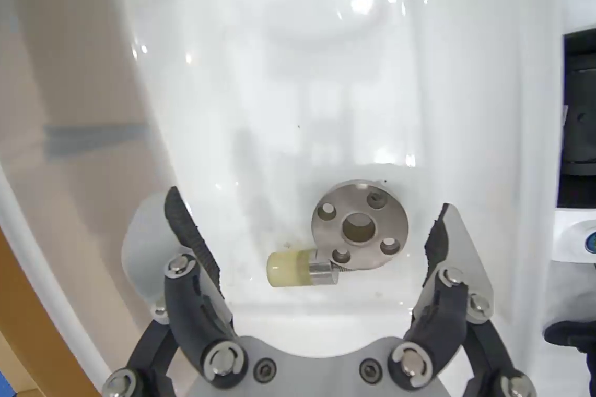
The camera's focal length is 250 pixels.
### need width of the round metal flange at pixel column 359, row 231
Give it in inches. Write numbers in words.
two inches

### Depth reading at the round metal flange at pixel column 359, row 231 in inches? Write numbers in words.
six inches

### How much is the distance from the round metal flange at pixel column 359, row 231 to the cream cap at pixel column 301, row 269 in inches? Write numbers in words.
two inches

